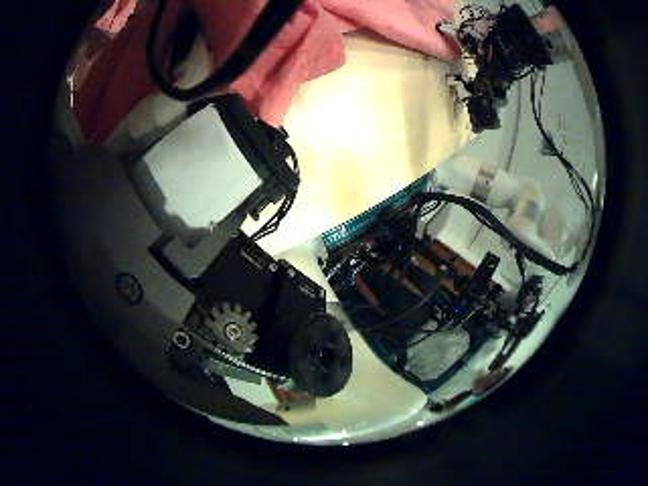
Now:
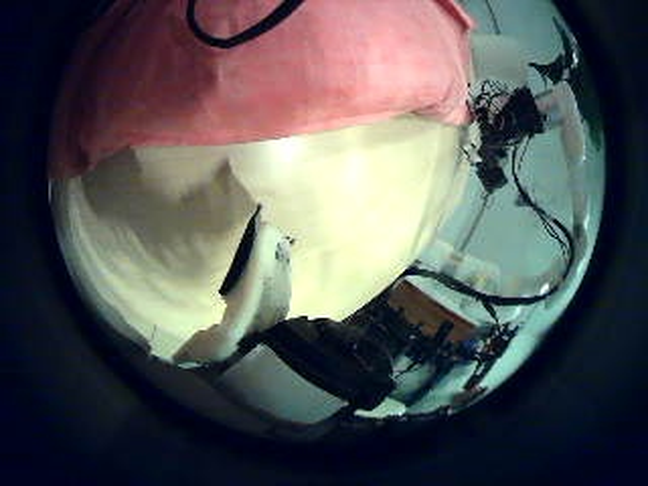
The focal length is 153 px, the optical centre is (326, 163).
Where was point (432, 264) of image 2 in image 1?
[458, 185]
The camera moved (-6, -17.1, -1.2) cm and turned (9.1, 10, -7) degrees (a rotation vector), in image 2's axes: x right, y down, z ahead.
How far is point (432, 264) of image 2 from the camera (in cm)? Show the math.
Same point in image 1: (458, 185)
Lens distortion: too large to triangulate
Depth ≈ 34.9 cm
